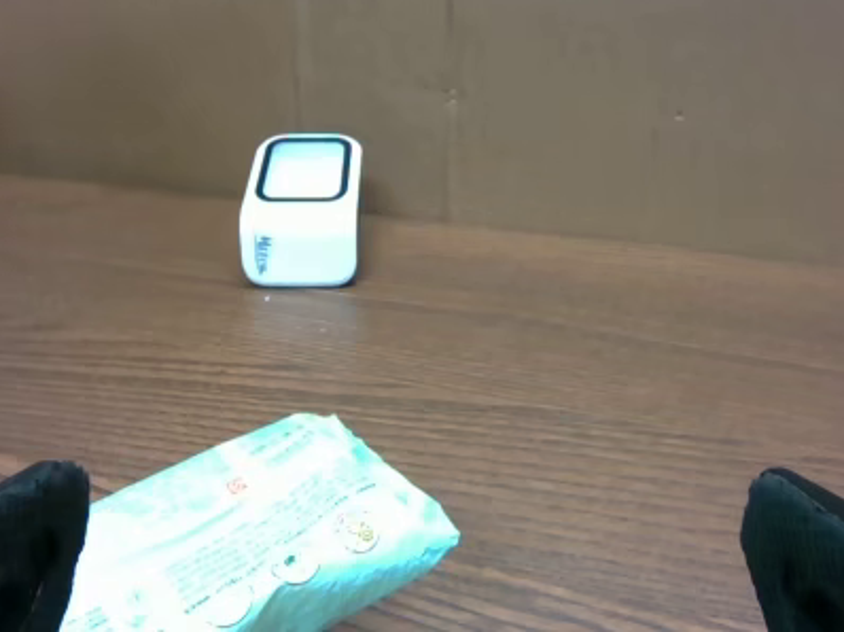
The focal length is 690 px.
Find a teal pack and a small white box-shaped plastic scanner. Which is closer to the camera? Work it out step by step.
Teal pack: at (270, 535), depth: about 18.7 cm
Small white box-shaped plastic scanner: at (300, 208), depth: about 52.2 cm
Depths: 18.7 < 52.2
Closer: teal pack
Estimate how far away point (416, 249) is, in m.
0.604
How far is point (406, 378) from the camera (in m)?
0.429
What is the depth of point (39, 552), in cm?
8.4
